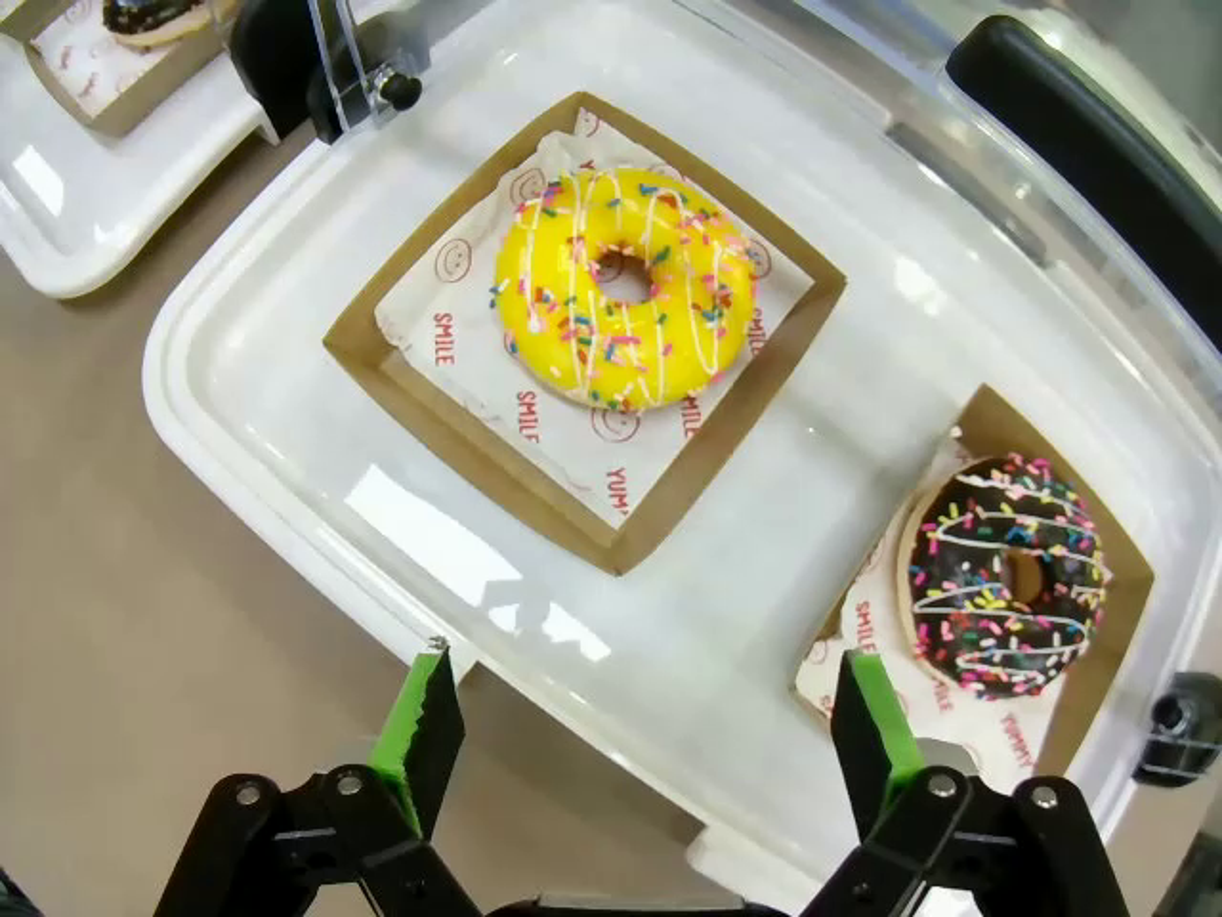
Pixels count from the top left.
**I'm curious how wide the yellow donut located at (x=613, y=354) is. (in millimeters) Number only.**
89

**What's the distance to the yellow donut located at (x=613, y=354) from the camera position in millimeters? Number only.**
226

